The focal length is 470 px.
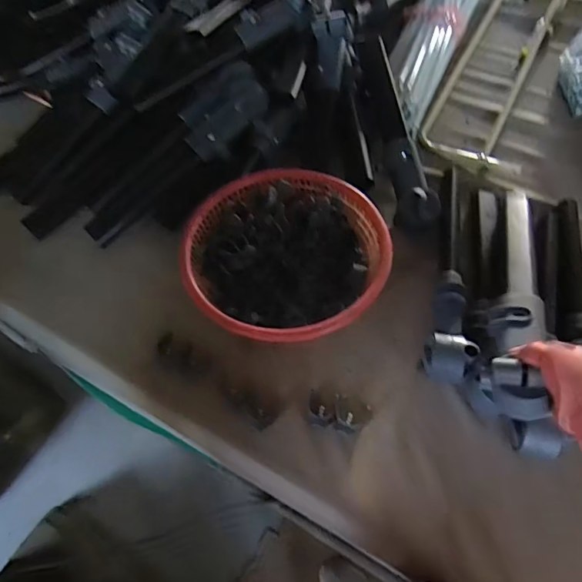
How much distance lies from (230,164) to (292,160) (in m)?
0.112

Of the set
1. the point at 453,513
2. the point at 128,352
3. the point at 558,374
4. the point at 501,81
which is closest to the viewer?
the point at 558,374

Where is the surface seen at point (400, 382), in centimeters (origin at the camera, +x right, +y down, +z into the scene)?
(15.6, 13.1, 66.4)

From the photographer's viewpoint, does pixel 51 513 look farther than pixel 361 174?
Yes

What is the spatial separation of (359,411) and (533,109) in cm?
76.6

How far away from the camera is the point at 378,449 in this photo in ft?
2.033

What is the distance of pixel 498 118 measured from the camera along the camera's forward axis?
94.9cm

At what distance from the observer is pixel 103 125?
888 millimetres

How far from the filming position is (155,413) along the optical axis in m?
0.708

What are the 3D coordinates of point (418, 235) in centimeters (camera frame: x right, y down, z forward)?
(21.3, -9.2, 78.0)

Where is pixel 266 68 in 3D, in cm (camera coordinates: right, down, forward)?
(-4.5, -40.9, 86.0)

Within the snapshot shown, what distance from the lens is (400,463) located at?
60.9cm

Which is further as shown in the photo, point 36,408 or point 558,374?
point 36,408

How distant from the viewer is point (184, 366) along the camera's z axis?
0.687 meters

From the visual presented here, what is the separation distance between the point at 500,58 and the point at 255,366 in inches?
35.92

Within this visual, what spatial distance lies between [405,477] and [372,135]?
592 mm

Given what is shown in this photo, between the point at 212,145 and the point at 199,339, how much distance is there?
1.153 feet

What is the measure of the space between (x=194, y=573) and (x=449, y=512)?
35.35 inches

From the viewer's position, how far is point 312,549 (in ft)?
3.898

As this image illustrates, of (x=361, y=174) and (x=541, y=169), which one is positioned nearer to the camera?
(x=361, y=174)

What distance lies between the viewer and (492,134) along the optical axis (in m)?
0.923

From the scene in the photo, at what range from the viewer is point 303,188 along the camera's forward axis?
2.488 ft

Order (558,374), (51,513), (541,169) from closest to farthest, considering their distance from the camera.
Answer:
1. (558,374)
2. (541,169)
3. (51,513)
